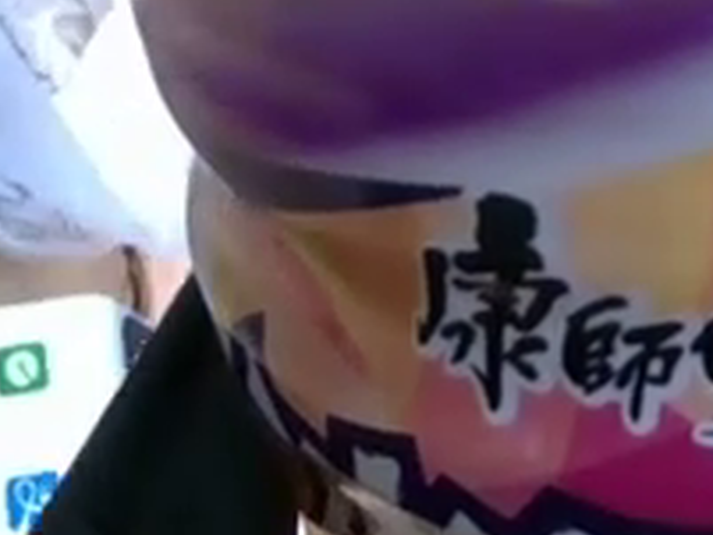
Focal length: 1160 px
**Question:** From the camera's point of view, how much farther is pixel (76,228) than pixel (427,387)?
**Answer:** around 43.0 centimetres

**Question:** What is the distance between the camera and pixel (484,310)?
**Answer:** around 6.5 centimetres

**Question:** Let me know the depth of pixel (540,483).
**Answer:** around 7.1 centimetres

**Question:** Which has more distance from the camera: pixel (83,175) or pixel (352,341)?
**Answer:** pixel (83,175)

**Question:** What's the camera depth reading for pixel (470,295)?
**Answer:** around 6.5 centimetres

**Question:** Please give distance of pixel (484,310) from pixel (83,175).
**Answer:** around 44.4 centimetres

